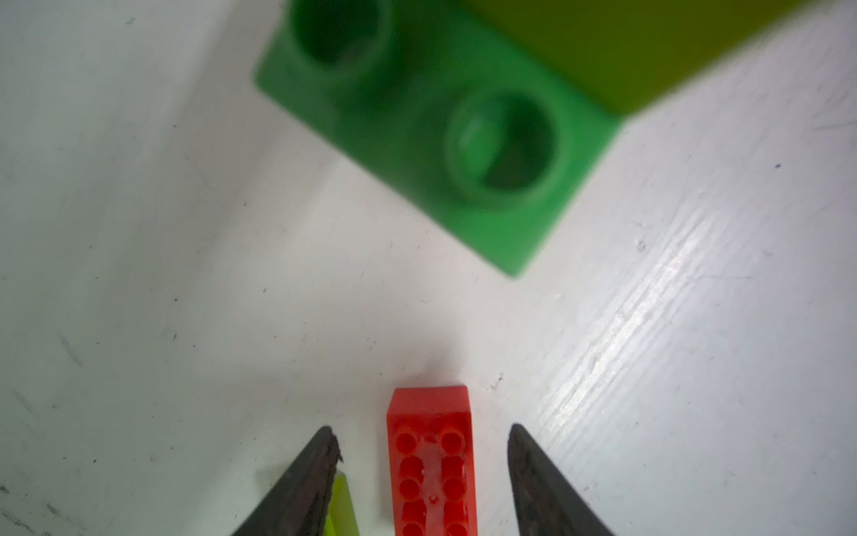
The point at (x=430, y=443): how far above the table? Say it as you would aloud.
twenty-one millimetres

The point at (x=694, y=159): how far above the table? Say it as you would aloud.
zero millimetres

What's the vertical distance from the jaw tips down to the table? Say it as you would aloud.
thirty-two millimetres

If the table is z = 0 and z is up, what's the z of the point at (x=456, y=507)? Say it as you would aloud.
twenty-one millimetres

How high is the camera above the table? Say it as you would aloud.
one hundred twenty millimetres

